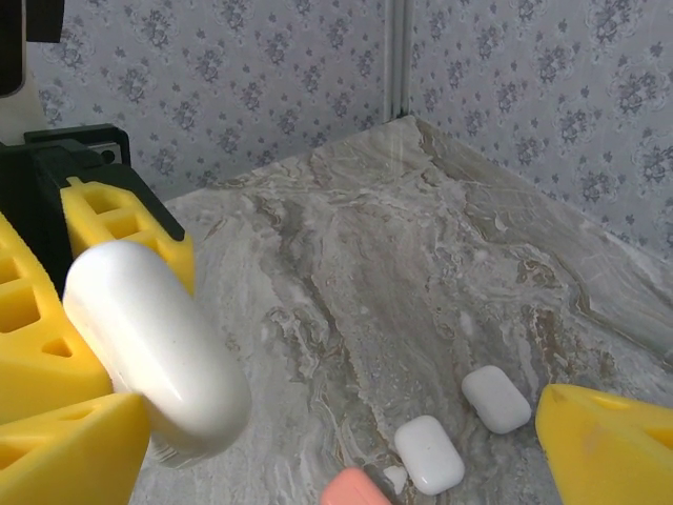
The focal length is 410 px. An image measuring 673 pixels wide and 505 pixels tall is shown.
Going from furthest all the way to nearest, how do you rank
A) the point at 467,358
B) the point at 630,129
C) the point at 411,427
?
1. the point at 630,129
2. the point at 467,358
3. the point at 411,427

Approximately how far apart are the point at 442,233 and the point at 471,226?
4.3cm

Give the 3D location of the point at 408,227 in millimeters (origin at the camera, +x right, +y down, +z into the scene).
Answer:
(97, -33, 569)

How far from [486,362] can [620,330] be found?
0.496 ft

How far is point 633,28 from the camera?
443 millimetres

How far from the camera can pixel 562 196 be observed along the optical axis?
1.981ft

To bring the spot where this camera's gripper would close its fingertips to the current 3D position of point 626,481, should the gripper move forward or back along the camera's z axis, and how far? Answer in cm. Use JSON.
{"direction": "back", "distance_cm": 2.6}

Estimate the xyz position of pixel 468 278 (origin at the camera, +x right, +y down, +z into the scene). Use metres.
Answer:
(0.157, 0.032, 0.496)

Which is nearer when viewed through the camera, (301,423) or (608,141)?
(301,423)

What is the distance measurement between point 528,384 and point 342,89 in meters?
0.607

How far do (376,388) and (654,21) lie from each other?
0.474 meters

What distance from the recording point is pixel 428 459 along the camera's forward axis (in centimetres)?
33.5

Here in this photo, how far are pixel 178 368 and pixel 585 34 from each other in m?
0.591

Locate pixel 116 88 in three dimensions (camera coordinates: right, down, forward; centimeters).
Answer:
(-32.1, -23.5, 58.7)

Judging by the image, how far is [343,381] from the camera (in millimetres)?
412

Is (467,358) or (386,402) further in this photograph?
(467,358)

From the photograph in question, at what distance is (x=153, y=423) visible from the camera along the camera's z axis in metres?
0.093

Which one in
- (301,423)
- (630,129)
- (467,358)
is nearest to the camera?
(301,423)

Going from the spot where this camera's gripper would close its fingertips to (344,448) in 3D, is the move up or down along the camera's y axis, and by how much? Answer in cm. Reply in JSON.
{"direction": "down", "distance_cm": 14.0}

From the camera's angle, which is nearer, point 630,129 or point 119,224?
point 119,224

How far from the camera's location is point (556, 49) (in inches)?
20.64

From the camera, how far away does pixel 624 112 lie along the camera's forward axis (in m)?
0.483

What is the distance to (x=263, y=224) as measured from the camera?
0.597 m

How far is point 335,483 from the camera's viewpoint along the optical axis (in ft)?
1.078

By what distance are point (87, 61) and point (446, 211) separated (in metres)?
0.535

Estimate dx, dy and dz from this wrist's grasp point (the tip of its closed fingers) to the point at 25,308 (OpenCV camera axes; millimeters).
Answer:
(-80, -21, 9)

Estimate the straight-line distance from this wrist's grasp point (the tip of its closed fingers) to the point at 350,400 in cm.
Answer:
32.2
